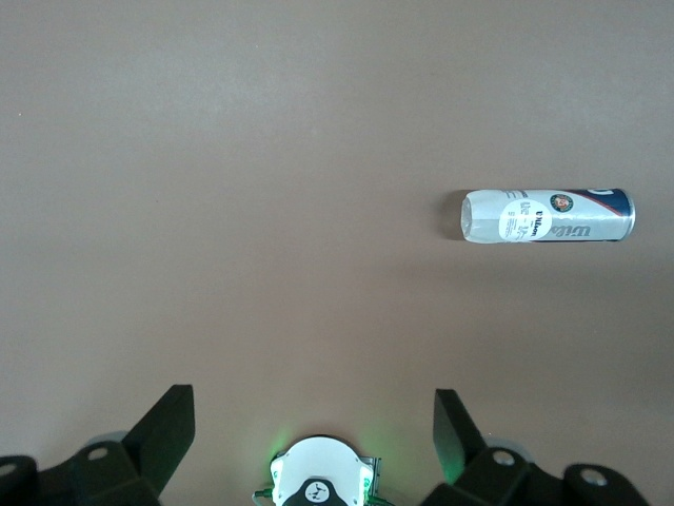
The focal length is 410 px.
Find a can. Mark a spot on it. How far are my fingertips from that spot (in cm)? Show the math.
Where the fingertips would meet: at (314, 412), depth ≈ 16.4 cm
Can: at (495, 215), depth ≈ 54.2 cm
Forward = object depth - fingertip depth = 54.2 - 16.4 = 37.8 cm
Right of the fingertips ≈ 21.7 cm
Down from the fingertips ≈ -11.8 cm
Straight-line distance = √(forward² + right² + down²) = √(37.8² + 21.7² + (-11.8)²) = 45.2 cm
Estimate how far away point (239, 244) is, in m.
0.643
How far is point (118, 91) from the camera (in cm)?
58.6
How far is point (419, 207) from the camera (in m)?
0.614
